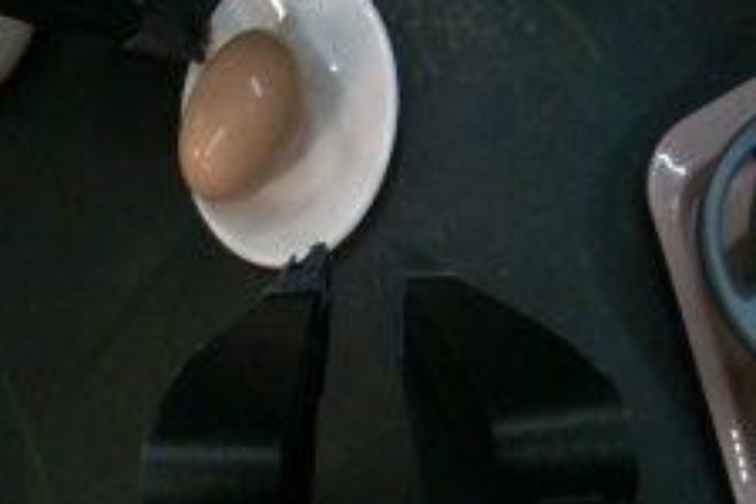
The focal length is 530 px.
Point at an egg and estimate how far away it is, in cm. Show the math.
Pixel: (243, 119)
Endpoints: (192, 93), (297, 146)
Size in the image = √((297 − 192)² + (146 − 93)²) = 118 px
True size ≈ 4.4 cm
Depth = focal length × true size ÷ size in the image = 530 × 4.4 ÷ 118 = 19.8 cm
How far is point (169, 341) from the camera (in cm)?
24.8
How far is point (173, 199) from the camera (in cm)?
25.5
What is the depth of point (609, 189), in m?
0.189
